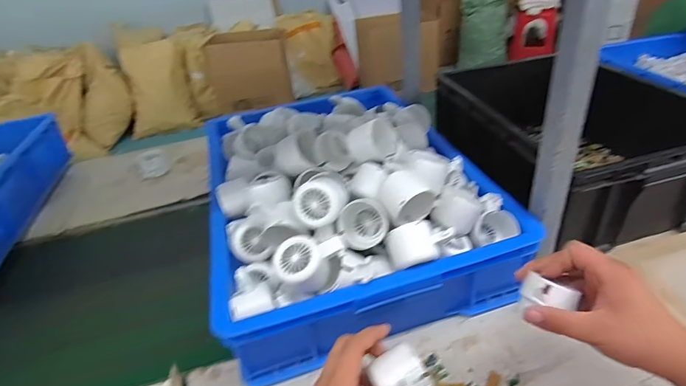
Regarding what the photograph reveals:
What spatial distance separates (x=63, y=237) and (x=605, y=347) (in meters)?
0.94

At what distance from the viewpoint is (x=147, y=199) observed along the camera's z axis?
0.94 meters

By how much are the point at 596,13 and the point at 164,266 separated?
930 millimetres

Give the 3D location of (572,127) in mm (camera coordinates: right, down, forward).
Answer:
(259, -74, 458)

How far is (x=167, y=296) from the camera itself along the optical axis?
981mm

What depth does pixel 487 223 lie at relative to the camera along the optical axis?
1.915 feet

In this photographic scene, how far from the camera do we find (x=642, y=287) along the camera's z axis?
1.183 feet

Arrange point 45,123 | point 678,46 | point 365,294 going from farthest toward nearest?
point 678,46 > point 45,123 > point 365,294

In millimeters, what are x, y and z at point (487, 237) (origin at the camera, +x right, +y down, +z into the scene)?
(208, 64, 586)

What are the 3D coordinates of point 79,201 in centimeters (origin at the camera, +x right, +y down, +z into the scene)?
(-57.3, 2.0, 93.7)

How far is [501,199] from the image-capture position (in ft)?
1.88

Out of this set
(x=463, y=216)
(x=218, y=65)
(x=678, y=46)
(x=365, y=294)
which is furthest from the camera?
(x=218, y=65)

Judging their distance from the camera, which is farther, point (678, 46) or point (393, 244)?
point (678, 46)

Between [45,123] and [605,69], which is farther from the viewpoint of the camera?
[45,123]

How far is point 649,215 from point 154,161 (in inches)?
40.80

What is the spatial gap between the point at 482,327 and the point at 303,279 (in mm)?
251

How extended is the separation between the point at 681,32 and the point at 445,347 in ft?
4.50

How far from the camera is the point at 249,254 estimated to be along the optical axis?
0.55 meters

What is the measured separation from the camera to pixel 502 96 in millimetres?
949

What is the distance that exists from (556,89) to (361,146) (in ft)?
0.81

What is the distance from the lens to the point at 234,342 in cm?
46.5

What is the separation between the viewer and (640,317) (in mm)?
348

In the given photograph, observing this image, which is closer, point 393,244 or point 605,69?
point 393,244
